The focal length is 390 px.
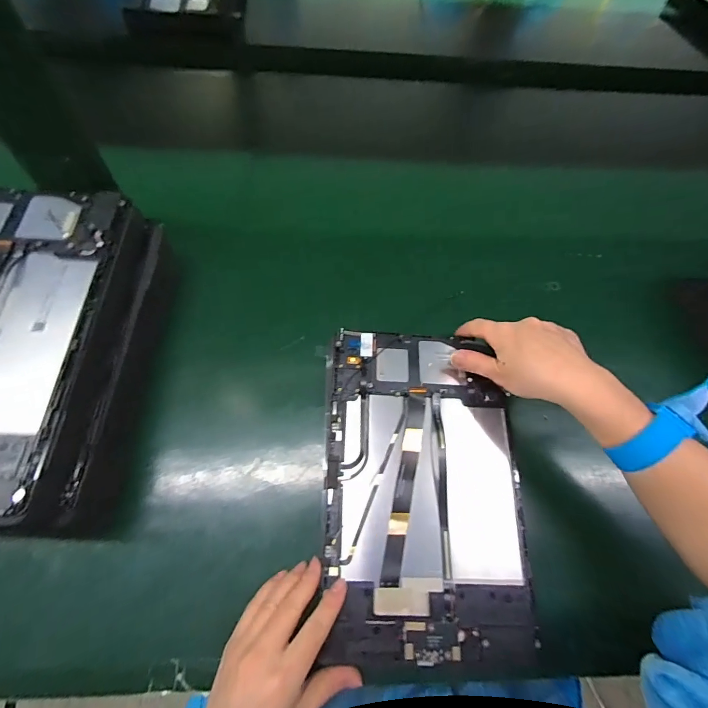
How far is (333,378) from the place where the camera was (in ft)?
1.089

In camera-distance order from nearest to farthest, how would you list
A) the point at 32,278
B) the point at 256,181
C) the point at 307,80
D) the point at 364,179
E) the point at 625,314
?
the point at 32,278 → the point at 625,314 → the point at 256,181 → the point at 364,179 → the point at 307,80

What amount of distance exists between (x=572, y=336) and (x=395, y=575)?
21.7cm

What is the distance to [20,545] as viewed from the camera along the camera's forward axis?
0.281 meters

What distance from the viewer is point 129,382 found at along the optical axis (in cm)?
29.9

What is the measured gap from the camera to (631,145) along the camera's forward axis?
0.863m

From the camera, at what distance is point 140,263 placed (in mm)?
320

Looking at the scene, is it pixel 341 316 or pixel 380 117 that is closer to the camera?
pixel 341 316

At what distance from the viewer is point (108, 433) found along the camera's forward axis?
277mm

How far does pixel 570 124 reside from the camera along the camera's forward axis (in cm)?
87.0

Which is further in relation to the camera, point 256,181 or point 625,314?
point 256,181

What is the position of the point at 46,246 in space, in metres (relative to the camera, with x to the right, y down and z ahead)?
(-0.233, -0.081, 0.293)

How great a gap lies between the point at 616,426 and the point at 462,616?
0.164m

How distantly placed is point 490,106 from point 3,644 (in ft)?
3.650

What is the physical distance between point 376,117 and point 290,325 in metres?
0.549

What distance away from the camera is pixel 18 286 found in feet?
0.908

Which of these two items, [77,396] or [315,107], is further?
[315,107]

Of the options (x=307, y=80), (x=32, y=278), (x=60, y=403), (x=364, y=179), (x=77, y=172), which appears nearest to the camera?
(x=60, y=403)

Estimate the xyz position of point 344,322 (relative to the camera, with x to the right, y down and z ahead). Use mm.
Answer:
(-17, -55, 680)

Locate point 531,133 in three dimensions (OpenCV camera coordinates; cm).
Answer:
(40.9, -50.9, 89.2)

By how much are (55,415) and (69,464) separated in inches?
1.30

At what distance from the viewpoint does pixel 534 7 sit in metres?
1.104

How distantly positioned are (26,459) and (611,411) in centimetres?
36.1
